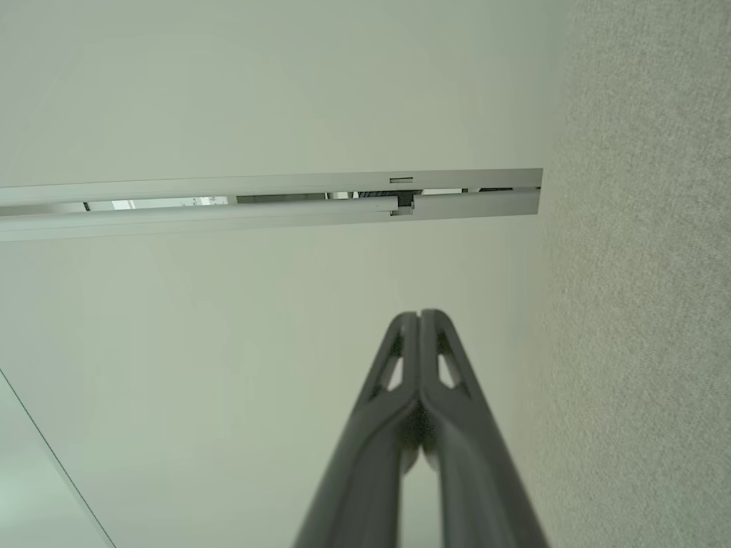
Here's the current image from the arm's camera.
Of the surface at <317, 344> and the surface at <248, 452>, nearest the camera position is the surface at <317, 344>.
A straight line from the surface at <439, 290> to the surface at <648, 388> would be 24.1 inches long.
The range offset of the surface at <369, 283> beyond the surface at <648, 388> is 23.9 inches.
